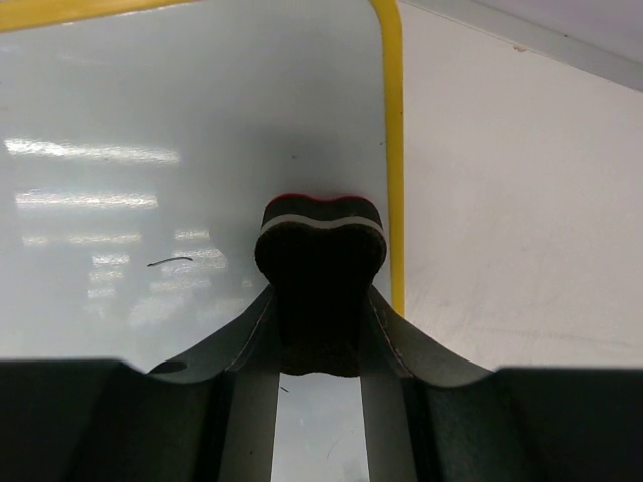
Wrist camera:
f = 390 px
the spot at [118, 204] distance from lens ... 293 millimeters
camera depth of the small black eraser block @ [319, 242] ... 122 millimeters
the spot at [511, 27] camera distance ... 300 millimeters
